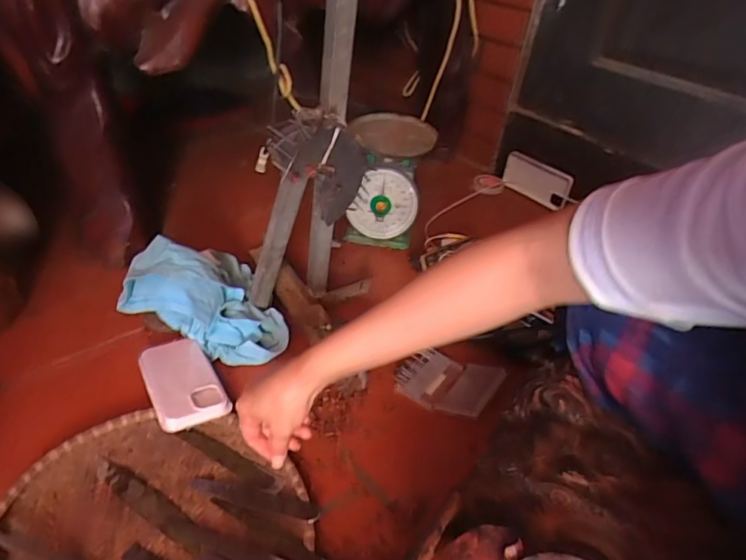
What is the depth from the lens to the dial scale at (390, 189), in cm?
94.0
